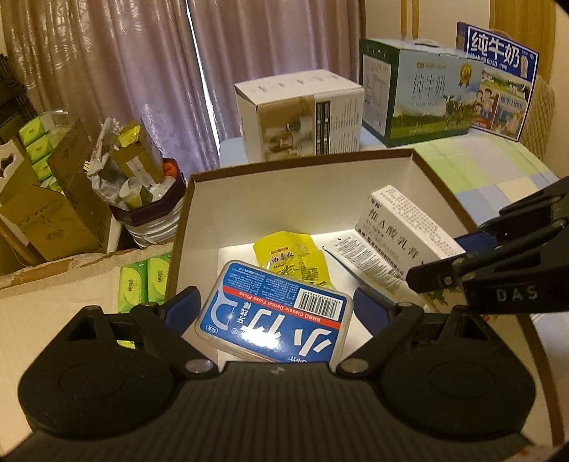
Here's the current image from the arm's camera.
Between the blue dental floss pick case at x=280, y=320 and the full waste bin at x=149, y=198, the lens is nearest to the blue dental floss pick case.
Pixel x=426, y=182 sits 246 mm from the camera.
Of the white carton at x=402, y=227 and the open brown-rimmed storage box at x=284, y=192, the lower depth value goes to the white carton.
